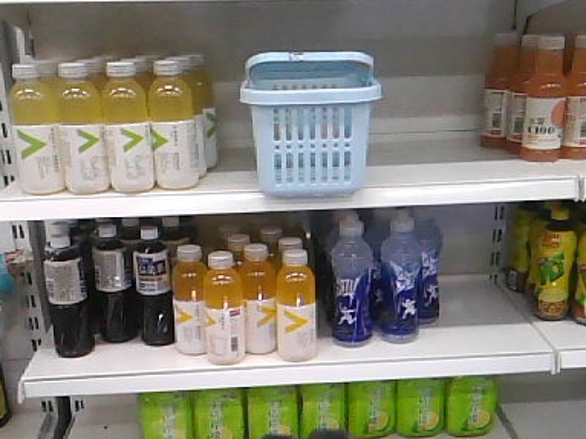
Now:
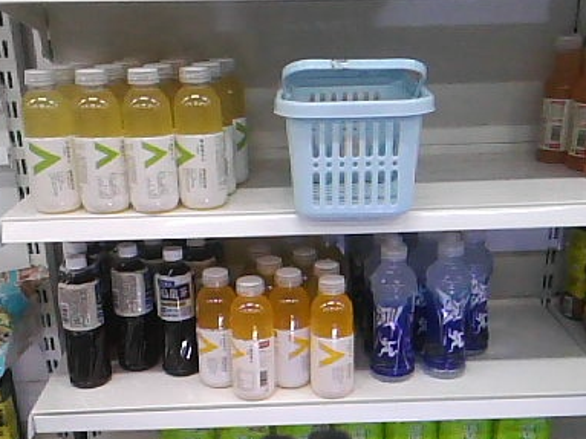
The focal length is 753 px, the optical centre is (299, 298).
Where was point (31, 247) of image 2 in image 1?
[15, 230]
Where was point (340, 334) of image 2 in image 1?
[303, 302]
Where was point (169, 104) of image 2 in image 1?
[144, 94]
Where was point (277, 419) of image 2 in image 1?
[247, 382]
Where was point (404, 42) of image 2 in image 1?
[357, 38]
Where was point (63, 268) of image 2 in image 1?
[48, 248]
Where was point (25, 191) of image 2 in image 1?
[9, 179]
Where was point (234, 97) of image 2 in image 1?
[204, 88]
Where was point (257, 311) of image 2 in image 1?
[228, 282]
